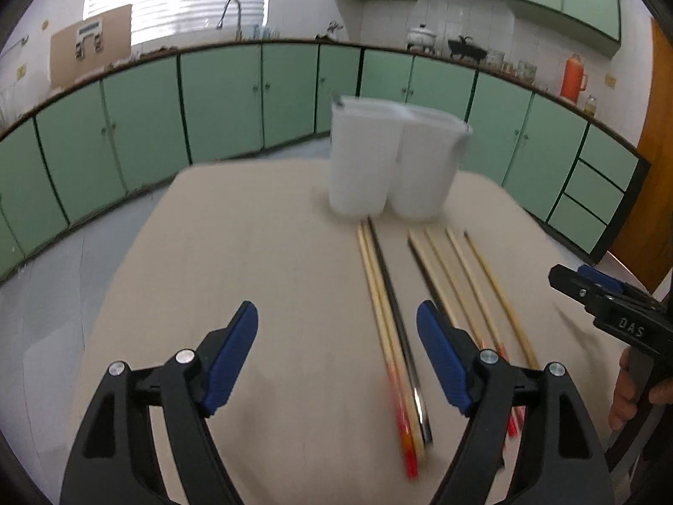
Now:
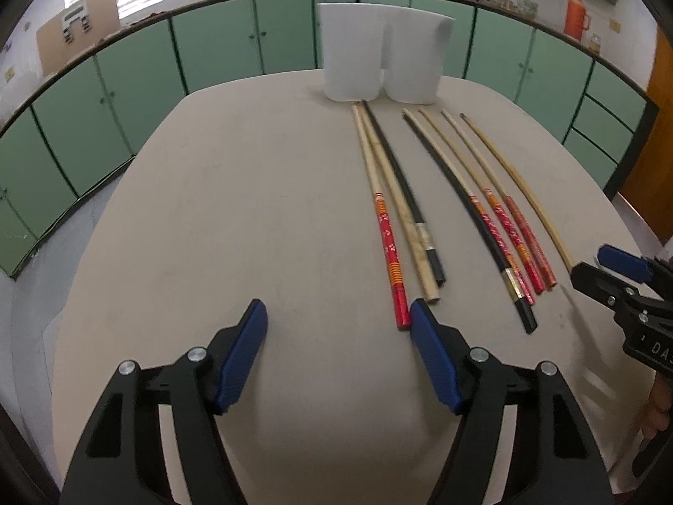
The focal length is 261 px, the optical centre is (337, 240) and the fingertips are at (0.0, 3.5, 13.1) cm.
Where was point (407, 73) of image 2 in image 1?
[417, 191]
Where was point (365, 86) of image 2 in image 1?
[371, 199]
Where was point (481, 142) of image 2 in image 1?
[483, 272]
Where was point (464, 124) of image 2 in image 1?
[467, 249]
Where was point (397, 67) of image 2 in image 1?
[407, 183]
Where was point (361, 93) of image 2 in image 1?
[366, 206]
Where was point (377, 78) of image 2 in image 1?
[385, 193]
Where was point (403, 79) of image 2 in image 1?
[412, 196]
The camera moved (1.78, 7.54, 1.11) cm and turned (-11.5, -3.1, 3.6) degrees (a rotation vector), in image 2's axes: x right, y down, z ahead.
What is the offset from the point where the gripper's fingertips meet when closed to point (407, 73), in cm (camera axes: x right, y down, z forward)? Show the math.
Match in image 1: (417, 191)
Lens distortion: too large to triangulate
Depth ≈ 24.6 cm
Right of the camera ≈ 8.0 cm
Down from the camera ≈ -19.1 cm
Offset = (right, down, depth) - fingertips = (8.0, -19.1, 24.6) - (0.0, 3.5, 13.1) = (8.0, -22.6, 11.5) cm
Between the fingers? no
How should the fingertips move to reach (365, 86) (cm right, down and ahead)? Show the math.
Match in image 1: (371, 199)
Lens distortion: too large to triangulate
Depth ≈ 26.0 cm
Right of the camera ≈ 3.1 cm
Down from the camera ≈ -17.7 cm
Offset = (right, down, depth) - fingertips = (3.1, -17.7, 26.0) - (0.0, 3.5, 13.1) = (3.1, -21.2, 12.9) cm
Between the fingers? no
